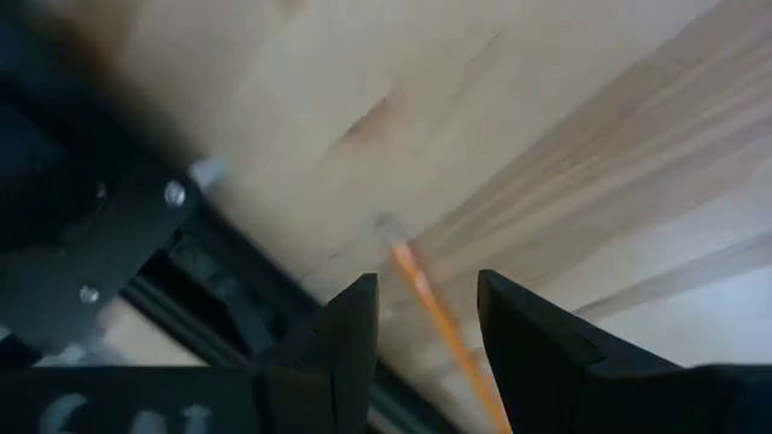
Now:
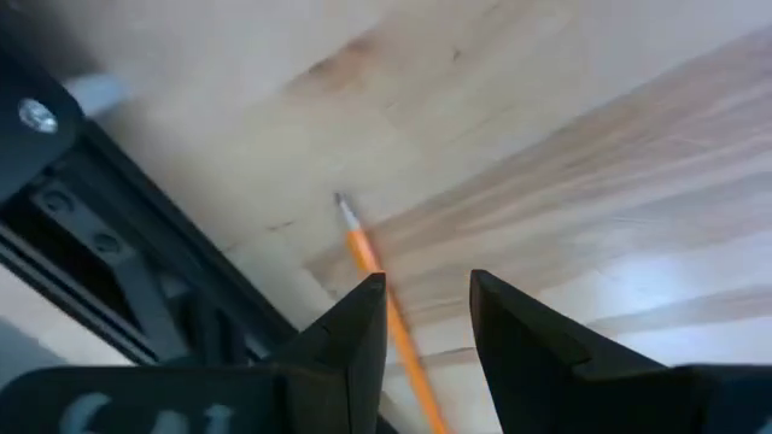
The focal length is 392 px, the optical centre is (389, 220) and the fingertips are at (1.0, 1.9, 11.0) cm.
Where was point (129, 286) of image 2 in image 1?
[237, 313]
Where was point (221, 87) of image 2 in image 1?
[287, 155]
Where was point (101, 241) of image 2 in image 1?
[216, 280]
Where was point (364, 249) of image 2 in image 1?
[405, 262]
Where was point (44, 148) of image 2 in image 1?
[175, 217]
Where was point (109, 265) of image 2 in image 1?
[222, 300]
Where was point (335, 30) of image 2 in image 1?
[361, 103]
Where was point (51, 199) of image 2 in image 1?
[181, 253]
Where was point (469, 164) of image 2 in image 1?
[478, 176]
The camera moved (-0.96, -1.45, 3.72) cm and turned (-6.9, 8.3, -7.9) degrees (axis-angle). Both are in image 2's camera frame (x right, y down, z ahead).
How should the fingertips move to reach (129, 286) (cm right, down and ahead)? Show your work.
Same point in image 1: (237, 313)
Lens distortion: small
Without the rotation = (237, 313) rotated by (6.9, -8.3, 7.9) degrees = (162, 242)
Disparity in y = 242 - 286 = -44 px
Pixels from centre = 242 - 220 = 22 px
Depth = (focal length · move down - pixels from centre · move ahead) / disparity = (392 · (-1.45) - 22 · 3.72) / (-44) = (-568.4 - 81.84) / (-44) = -650.24 / (-44) = 14.8 cm
Right of the camera = (x - centre x) · depth / focal length = (129 - 389) · 14.8 / 392 = -9.8 cm
Down from the camera = (y - centre y) · depth / focal length = (286 - 220) · 14.8 / 392 = 2.5 cm
From the fingertips = (right, down, depth) - fingertips = (-9.8, 2.5, 14.8) - (1.0, 1.9, 11.0) = (-10.8, 0.6, 3.8) cm
Would closing now pinch that exact spot? no
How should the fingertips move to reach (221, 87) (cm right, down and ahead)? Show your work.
Same point in image 1: (287, 155)
Lens distortion: small, but there's too little parallax to triangulate reliably
Depth ≈ 11.4 cm
Right of the camera = (x - centre x) · depth / focal length = (221 - 389) · 11.4 / 392 = -4.9 cm
Down from the camera = (y - centre y) · depth / focal length = (87 - 220) · 11.4 / 392 = -3.9 cm
From the fingertips = (right, down, depth) - fingertips = (-4.9, -3.9, 11.4) - (1.0, 1.9, 11.0) = (-5.9, -5.8, 0.4) cm
Would closing now pinch that exact spot? no
